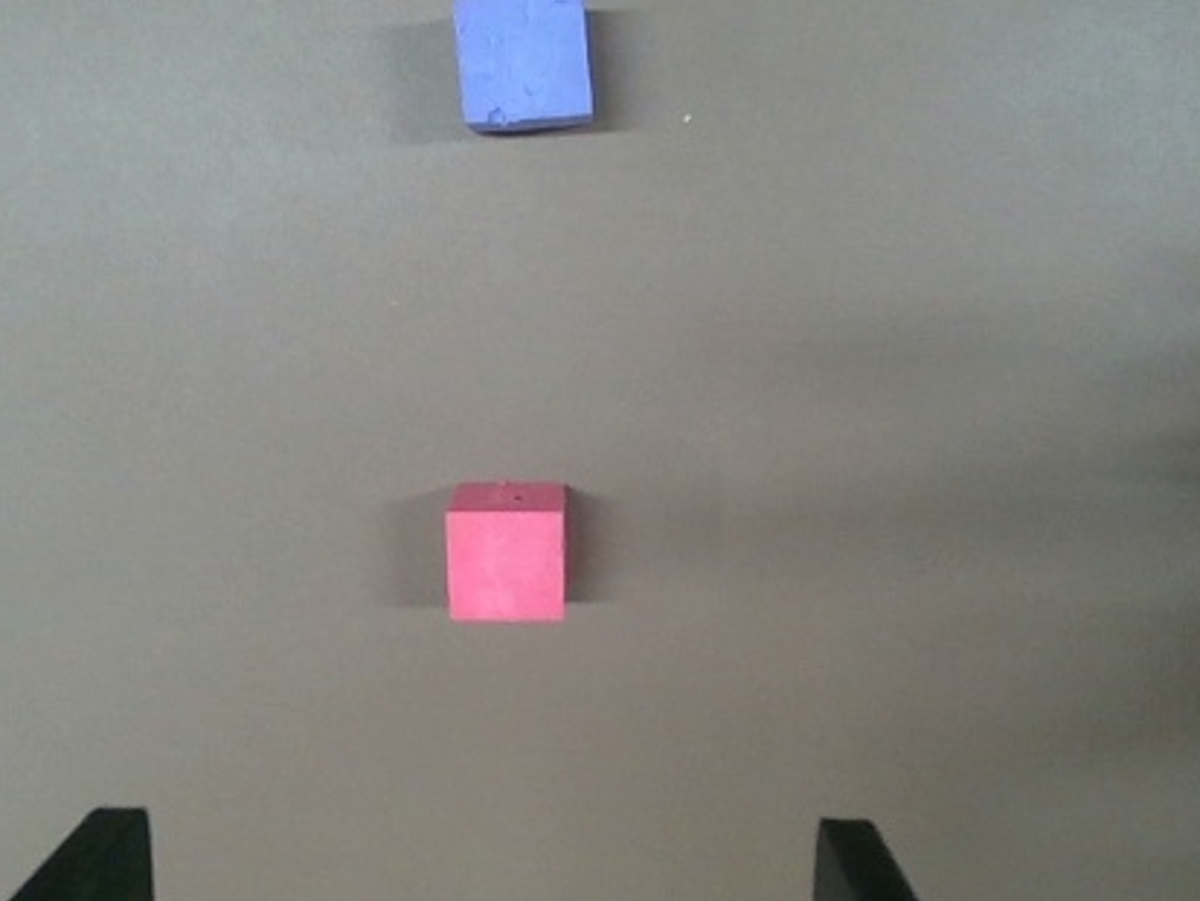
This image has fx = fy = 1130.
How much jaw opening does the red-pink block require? 59 millimetres.
